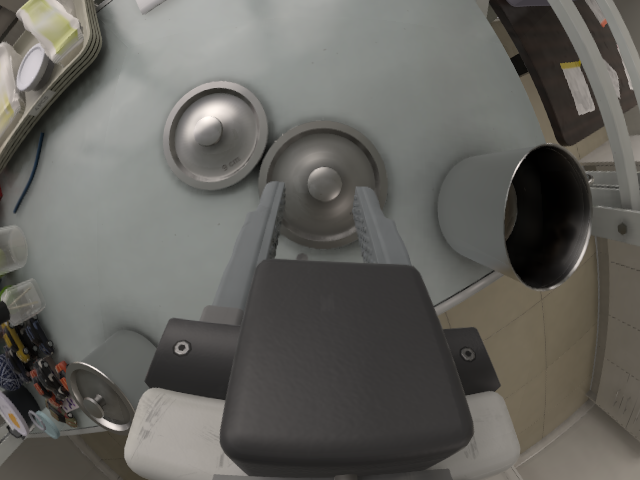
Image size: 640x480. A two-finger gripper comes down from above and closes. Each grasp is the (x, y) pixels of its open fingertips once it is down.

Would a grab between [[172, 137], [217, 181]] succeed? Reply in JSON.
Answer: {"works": false, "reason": "misses"}

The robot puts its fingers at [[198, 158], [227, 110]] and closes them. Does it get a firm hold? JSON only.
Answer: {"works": true}

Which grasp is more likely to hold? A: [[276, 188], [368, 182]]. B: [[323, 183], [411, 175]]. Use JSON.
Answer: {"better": "A", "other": "finger_hits_object"}

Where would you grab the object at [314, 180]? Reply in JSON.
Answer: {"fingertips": [[310, 157], [335, 211]]}

